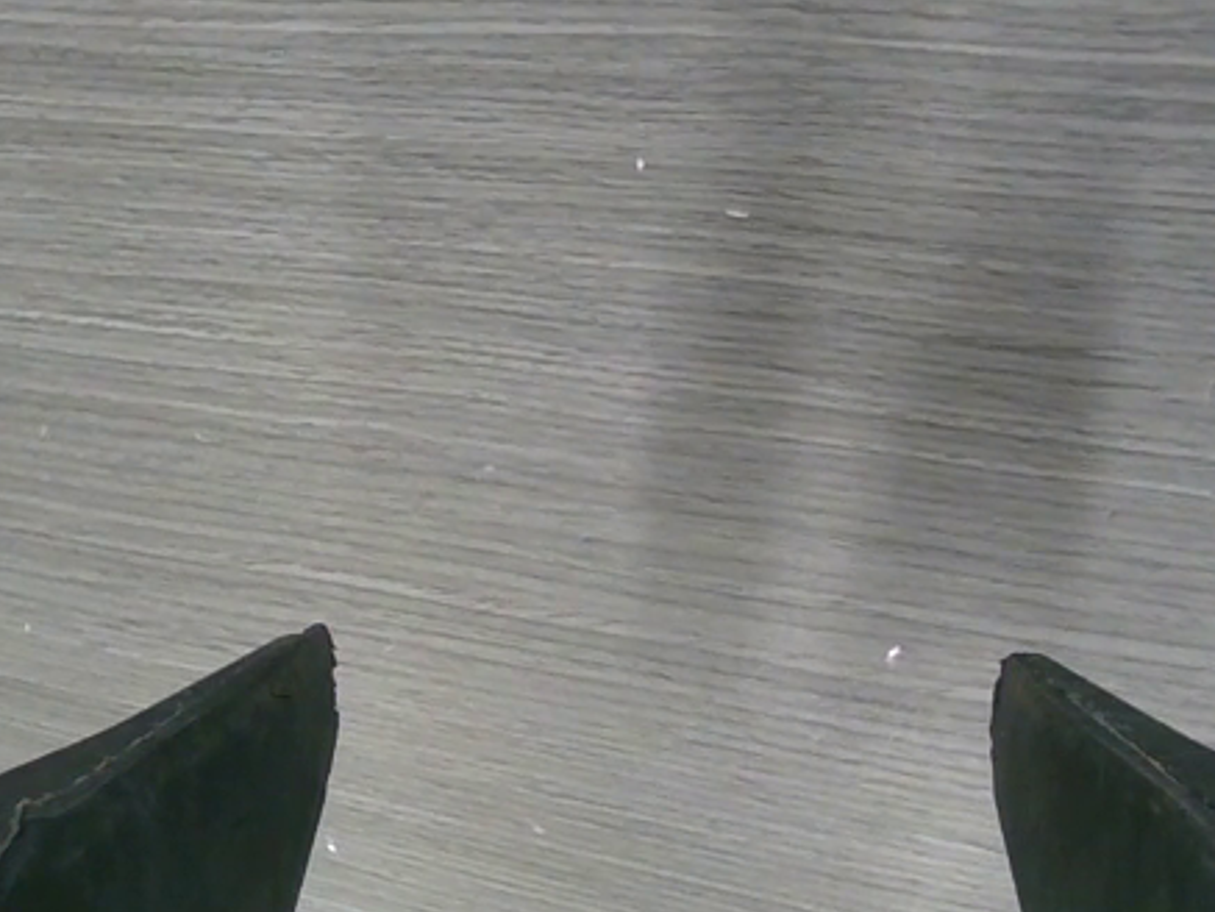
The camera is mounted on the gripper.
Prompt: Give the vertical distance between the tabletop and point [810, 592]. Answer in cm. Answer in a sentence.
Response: Point [810, 592] is 0.0 centimetres above the tabletop.

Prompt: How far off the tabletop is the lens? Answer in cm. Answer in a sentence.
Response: The lens's height over the tabletop is 23.1 centimetres.

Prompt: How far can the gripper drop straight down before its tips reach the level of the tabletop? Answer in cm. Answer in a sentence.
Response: The tool tip's height over the tabletop is 9.6 centimetres.

